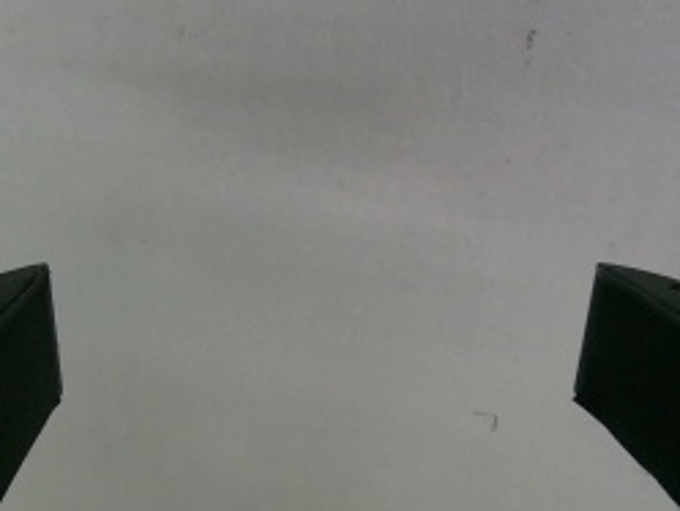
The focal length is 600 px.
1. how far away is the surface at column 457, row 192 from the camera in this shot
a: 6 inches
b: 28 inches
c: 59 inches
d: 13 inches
a
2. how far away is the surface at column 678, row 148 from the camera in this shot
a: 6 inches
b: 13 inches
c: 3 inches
a
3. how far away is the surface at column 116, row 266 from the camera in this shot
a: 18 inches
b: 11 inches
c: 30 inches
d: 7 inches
d
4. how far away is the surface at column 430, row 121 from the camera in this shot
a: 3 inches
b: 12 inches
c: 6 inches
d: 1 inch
c
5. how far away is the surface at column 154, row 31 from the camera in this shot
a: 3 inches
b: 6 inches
b
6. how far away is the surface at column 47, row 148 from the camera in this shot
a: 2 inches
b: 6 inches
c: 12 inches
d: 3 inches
b
